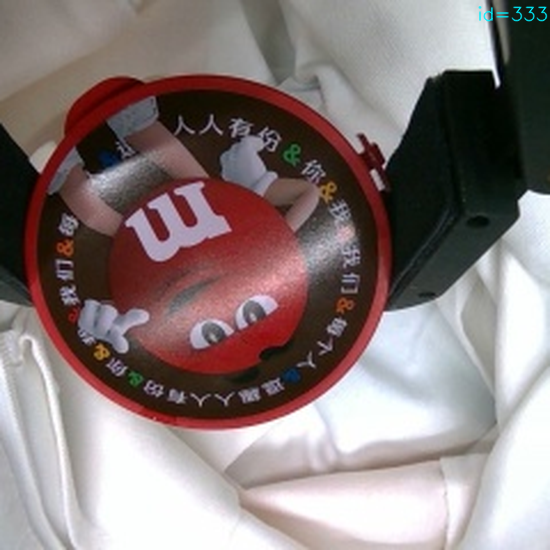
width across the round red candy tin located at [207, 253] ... 7 centimeters.
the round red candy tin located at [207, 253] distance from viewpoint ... 9 centimeters.
